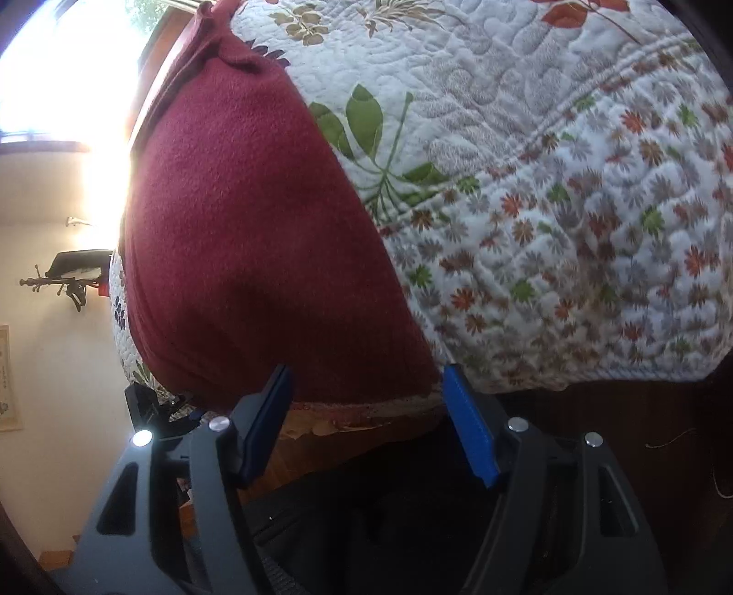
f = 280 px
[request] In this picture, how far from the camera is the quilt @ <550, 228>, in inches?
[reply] Close to 4.8 inches.
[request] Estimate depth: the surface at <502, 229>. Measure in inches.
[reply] Maybe 5.3 inches.
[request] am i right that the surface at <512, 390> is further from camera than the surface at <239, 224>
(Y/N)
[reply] Y
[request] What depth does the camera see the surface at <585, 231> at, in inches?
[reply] The camera is 4.3 inches from the surface at <585, 231>.
